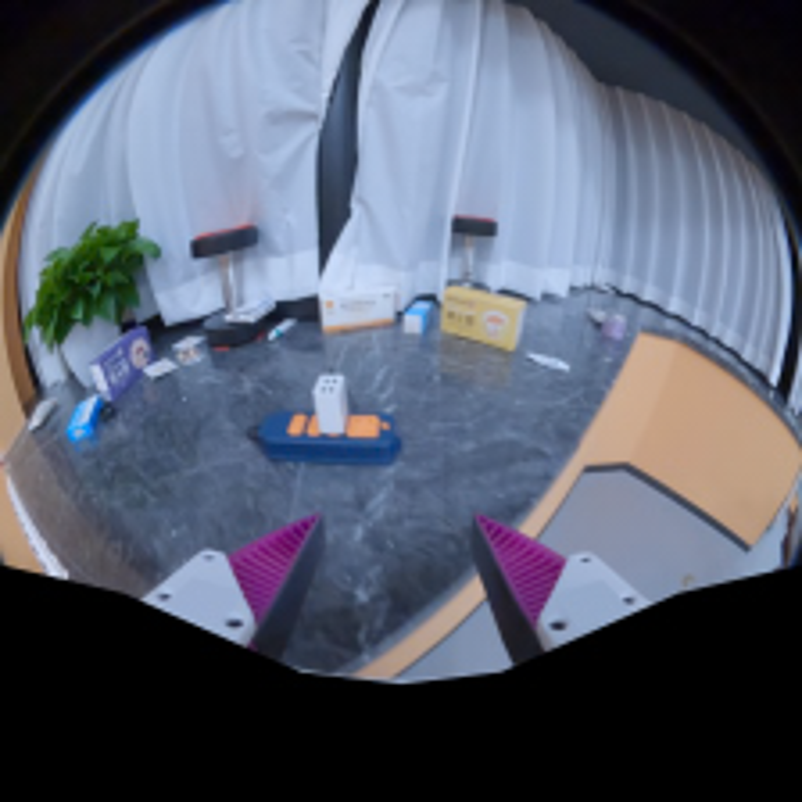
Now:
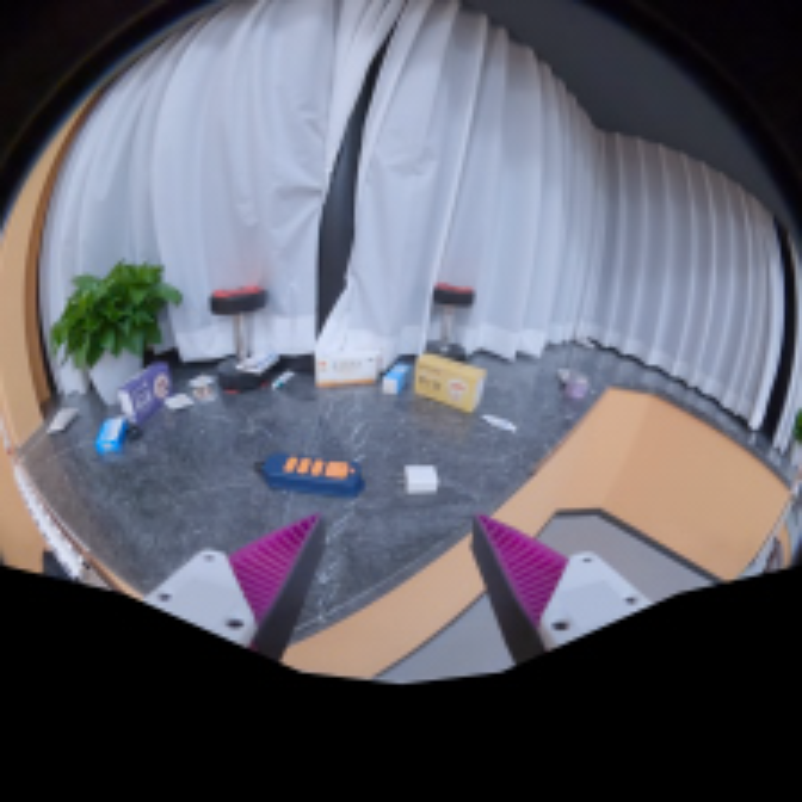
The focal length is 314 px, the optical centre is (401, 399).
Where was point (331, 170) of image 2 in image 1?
[327, 95]
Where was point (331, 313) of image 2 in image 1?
[335, 246]
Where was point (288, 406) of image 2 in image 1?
[290, 358]
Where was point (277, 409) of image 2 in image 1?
[277, 363]
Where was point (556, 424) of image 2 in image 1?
[604, 364]
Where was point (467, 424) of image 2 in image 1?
[512, 363]
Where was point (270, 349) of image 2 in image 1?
[265, 295]
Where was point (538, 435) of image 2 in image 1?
[591, 375]
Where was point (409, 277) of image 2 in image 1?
[426, 202]
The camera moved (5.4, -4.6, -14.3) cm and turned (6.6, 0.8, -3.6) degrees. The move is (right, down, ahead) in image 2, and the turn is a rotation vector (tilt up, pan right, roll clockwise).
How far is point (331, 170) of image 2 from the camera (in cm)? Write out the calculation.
Same point in image 1: (327, 95)
Lens distortion: too large to triangulate
Depth ≈ 63.3 cm
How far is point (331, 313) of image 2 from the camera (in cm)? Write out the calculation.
Same point in image 1: (335, 246)
Lens distortion: too large to triangulate
Depth ≈ 83.2 cm
